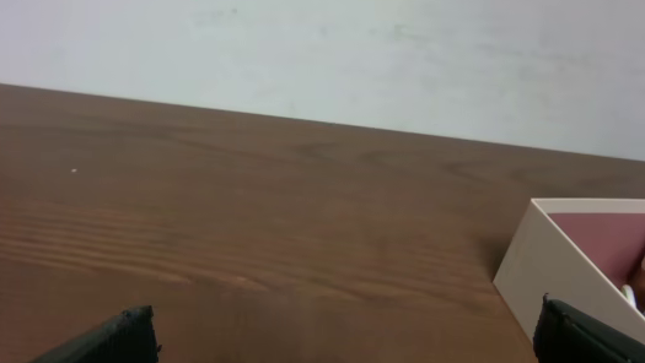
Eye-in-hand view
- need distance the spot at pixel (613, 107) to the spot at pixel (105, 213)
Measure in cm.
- Roughly 68.9 centimetres.
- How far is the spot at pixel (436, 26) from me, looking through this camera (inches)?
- Roughly 21.3 inches.
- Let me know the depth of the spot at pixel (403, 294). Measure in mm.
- Roughly 328 millimetres.
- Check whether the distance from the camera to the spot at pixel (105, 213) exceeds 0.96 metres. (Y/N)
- N.
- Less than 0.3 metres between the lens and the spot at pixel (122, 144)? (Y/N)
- N.
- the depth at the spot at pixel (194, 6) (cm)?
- Roughly 55.3 centimetres.
